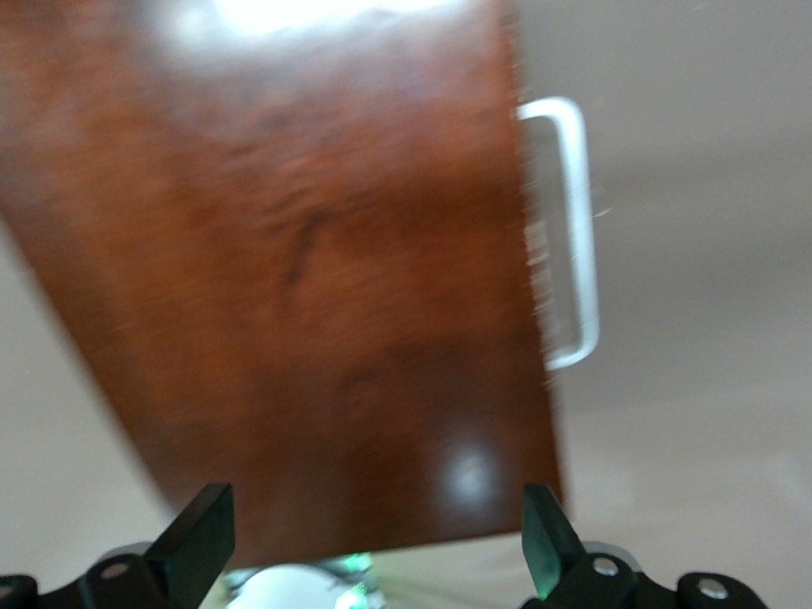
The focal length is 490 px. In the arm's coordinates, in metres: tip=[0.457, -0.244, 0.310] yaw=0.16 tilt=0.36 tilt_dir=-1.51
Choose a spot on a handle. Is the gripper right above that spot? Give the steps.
Handle: at (562, 111)
Where the gripper would land: (396, 339)
Gap right in the picture ≈ 0.129 m
Gap up in the picture ≈ 0.097 m
Picture right, in the arm's axes = (cos(yaw), sin(yaw)) = (cos(0.16), sin(0.16)) = (0.987, 0.159)
Picture up, in the arm's axes = (-sin(yaw), cos(yaw)) = (-0.159, 0.987)
Move = gap right × picture right + gap up × picture up = 0.129 × (0.987, 0.159) + 0.097 × (-0.159, 0.987) = (0.112, 0.116) m
New position = tip + move = (0.457, -0.244) + (0.112, 0.116) = (0.569, -0.128) m
Length of the move = √(0.112² + 0.116²) = 0.161 m
Lined up (within 0.02 m)? 0.161 ≥ 0.02, so no
